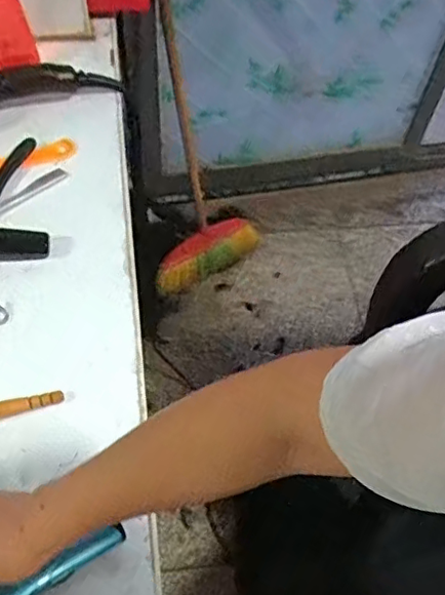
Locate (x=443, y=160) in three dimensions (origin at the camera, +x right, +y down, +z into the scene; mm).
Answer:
(666, -397, 1923)

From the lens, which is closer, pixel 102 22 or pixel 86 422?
pixel 86 422

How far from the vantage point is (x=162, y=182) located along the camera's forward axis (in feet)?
5.76

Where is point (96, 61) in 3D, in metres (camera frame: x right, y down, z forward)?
(-0.190, -0.343, 0.957)

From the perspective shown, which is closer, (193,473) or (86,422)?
(193,473)

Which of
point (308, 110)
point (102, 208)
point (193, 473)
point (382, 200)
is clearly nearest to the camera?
point (193, 473)

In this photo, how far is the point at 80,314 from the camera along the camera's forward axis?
666mm

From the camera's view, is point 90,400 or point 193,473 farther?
point 90,400

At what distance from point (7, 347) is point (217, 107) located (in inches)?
44.33

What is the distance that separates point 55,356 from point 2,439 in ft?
0.36

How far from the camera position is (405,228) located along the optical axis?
1.78m

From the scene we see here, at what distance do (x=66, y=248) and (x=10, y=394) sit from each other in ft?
0.63

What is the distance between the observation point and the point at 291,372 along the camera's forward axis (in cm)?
31.4

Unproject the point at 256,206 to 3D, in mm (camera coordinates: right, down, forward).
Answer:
(97, -250, 1812)

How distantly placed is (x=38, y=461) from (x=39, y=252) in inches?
9.84

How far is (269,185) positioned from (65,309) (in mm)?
1228

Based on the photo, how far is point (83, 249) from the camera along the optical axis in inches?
28.01

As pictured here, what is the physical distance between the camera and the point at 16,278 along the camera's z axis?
2.231 feet

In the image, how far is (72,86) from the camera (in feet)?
2.73

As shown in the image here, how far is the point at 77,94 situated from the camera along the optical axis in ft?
2.72

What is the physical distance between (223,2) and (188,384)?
2.773 feet

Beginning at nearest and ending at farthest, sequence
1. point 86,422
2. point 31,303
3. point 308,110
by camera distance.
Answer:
point 86,422 → point 31,303 → point 308,110

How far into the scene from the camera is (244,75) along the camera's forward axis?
1.57 m
